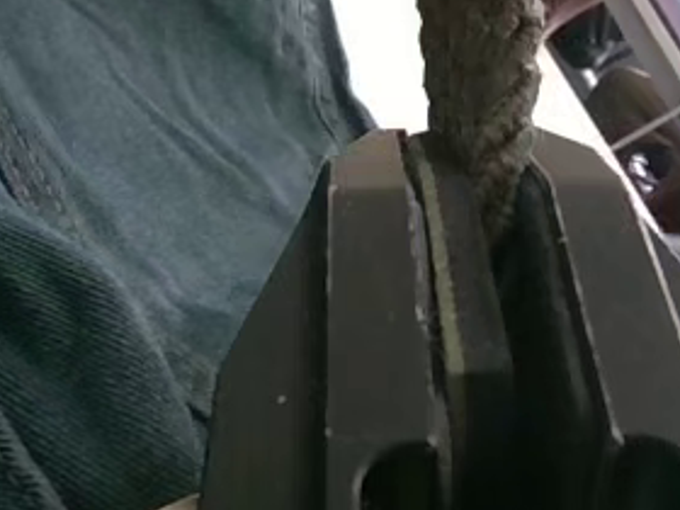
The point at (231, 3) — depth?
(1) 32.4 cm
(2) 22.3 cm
1

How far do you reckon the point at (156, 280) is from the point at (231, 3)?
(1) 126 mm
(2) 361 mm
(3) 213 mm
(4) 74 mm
1

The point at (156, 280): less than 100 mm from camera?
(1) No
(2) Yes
1

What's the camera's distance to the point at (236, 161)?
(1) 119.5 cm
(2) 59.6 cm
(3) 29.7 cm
3

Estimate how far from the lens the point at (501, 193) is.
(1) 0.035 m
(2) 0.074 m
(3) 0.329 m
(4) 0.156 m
2

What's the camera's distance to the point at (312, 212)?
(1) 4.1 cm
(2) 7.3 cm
2

